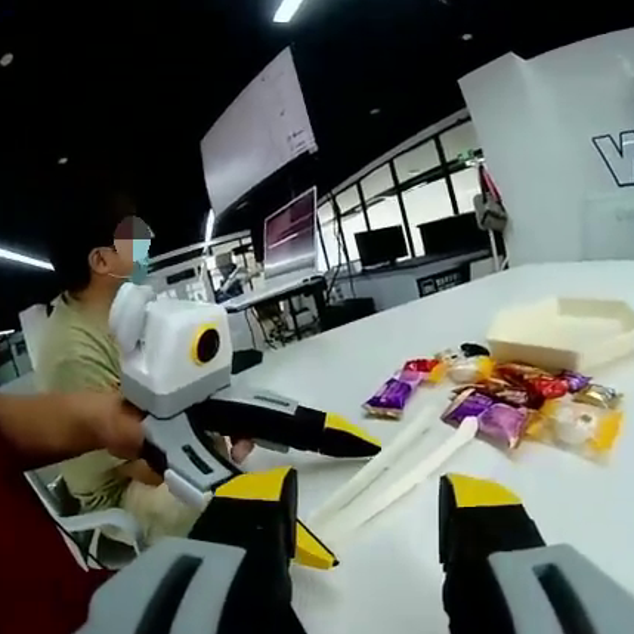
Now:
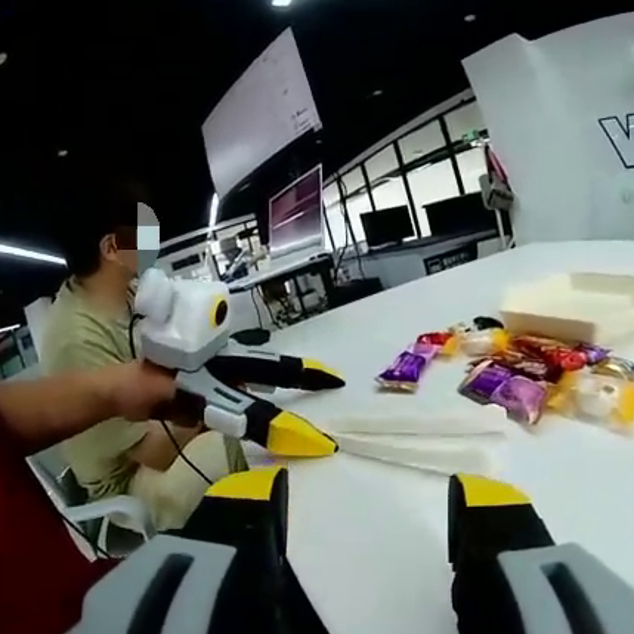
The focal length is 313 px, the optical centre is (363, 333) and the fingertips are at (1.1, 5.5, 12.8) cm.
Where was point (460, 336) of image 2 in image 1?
[446, 363]
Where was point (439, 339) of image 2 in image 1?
[426, 366]
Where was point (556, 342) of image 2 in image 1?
[539, 370]
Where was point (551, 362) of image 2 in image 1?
[533, 391]
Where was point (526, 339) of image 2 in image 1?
[510, 367]
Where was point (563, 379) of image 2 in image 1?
[544, 406]
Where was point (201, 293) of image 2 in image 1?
[179, 322]
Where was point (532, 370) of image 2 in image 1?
[514, 398]
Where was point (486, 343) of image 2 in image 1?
[472, 371]
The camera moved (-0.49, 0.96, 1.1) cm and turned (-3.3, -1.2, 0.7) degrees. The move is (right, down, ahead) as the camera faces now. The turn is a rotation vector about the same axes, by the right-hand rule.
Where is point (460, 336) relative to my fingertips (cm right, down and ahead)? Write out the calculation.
Match in image 1: (446, 363)
Lens distortion: small
Corrected for the turn = (446, 363) rotated by (3.3, 1.2, -0.7) degrees = (453, 344)
Parallax in y = 344 - 336 = 8 px, too small to triangulate
Estimated depth ≈ 33.9 cm
Right of the camera ≈ 10.9 cm
Down from the camera ≈ 0.3 cm
From the fingertips = (right, down, depth) - fingertips = (10.9, 0.3, 33.9) - (1.1, 5.5, 12.8) = (9.8, -5.2, 21.1) cm
Would the fingertips close on that exact spot? no
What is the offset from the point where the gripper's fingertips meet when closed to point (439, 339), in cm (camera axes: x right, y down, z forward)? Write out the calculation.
Match in image 1: (426, 366)
Lens distortion: small
Corrected for the turn = (426, 366) rotated by (3.3, 1.2, -0.7) degrees = (433, 347)
Parallax in y = 347 - 339 = 8 px, too small to triangulate
Estimated depth ≈ 35.0 cm
Right of the camera ≈ 8.7 cm
Down from the camera ≈ 0.7 cm
From the fingertips = (right, down, depth) - fingertips = (8.7, 0.7, 35.0) - (1.1, 5.5, 12.8) = (7.6, -4.8, 22.2) cm
Would the fingertips close on that exact spot? no
